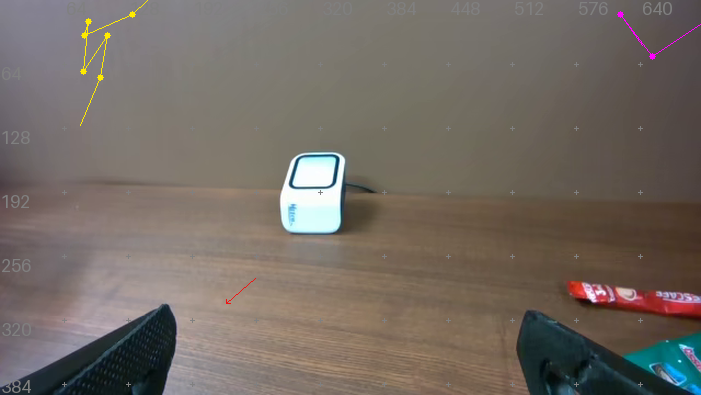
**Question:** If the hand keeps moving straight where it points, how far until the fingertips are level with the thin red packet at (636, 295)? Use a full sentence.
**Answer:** Measured along the approach axis, the fingertips are short of the thin red packet at (636, 295) by 0.212m.

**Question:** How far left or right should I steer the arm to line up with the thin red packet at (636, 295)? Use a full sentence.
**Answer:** The arm's lateral step to align the jaws with the thin red packet at (636, 295) is 0.290m right.

